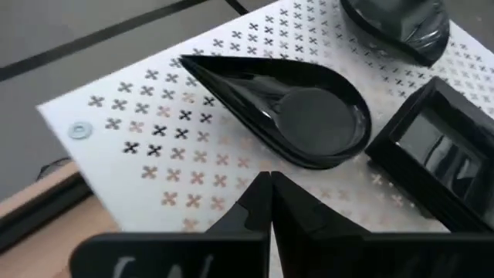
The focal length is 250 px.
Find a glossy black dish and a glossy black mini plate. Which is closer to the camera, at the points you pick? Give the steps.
Glossy black dish: at (400, 27), depth ≈ 16.4 cm
Glossy black mini plate: at (431, 147), depth ≈ 13.5 cm
Comparison: 13.5 < 16.4
Closer: glossy black mini plate
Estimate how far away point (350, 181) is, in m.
0.136
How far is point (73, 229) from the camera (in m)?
0.214
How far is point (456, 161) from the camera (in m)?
0.135
